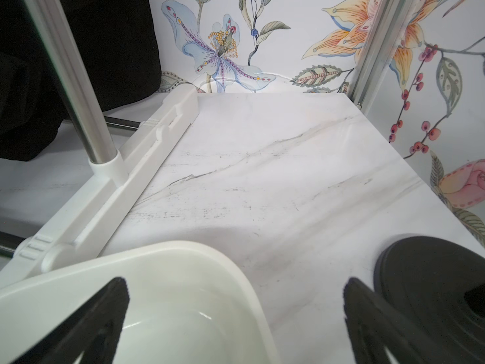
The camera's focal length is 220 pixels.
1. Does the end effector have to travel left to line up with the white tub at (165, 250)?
yes
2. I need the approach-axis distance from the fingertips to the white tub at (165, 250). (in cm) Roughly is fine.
roughly 4 centimetres
